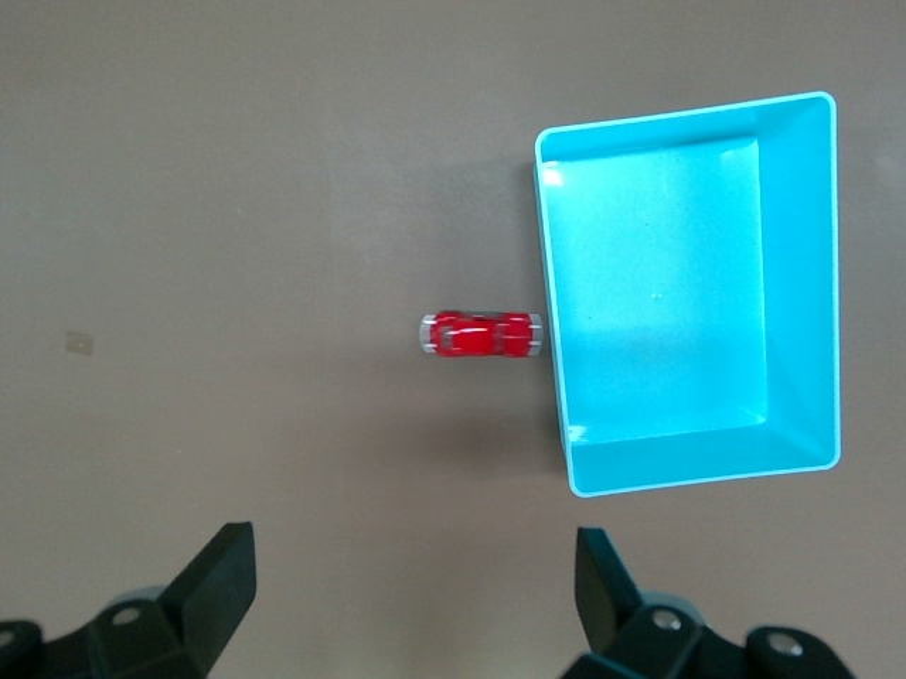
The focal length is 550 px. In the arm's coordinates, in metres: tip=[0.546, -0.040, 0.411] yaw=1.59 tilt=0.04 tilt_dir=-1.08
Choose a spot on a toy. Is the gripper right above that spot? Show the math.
Toy: pixel (480, 335)
Going straight down, the gripper lands at: (454, 351)
Error right in the picture ≈ 0.025 m
Error up in the picture ≈ 0.017 m
Picture right, in the arm's axes = (cos(yaw), sin(yaw)) = (cos(1.59), sin(1.59)) = (-0.019, 1.000)
Picture up, in the arm's axes = (-sin(yaw), cos(yaw)) = (-1.000, -0.019)
Move = error right × picture right + error up × picture up = 0.025 × (-0.019, 1.000) + 0.017 × (-1.000, -0.019) = (-0.017, 0.025) m
Target = tip + move = (0.546, -0.040) + (-0.017, 0.025) = (0.529, -0.015) m
Distance to move = √((-0.017)² + 0.025²) = 0.030 m
Lined up (within 0.02 m)? 0.030 ≥ 0.02, so no
